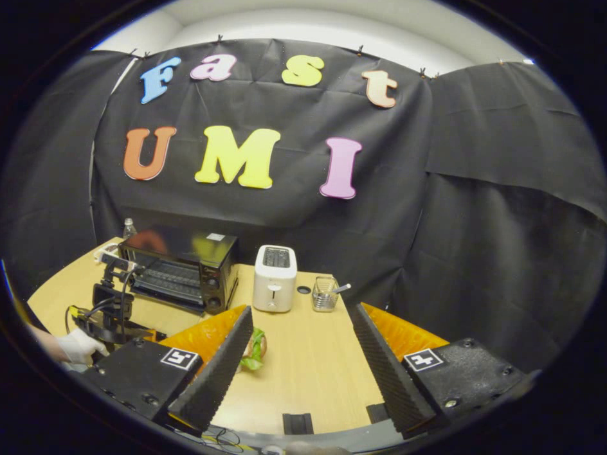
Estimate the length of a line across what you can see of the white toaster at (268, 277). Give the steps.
Actual size ≈ 11.3 cm
Edge pixels: (254, 276), (294, 280)
Size in the image = √((294 - 254)² + (280 - 276)²) = 40 px
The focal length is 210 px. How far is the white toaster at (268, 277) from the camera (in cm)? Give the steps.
Depth = focal length · actual size / size in the image = 210 · 11.3 / 40 = 59.3 cm
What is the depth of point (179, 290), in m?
0.528
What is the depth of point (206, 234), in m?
0.668
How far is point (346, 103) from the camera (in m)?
0.766
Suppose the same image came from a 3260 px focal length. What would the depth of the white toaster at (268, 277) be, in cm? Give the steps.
Depth = focal length · actual size / size in the image = 3260 · 11.3 / 40 = 921.0 cm
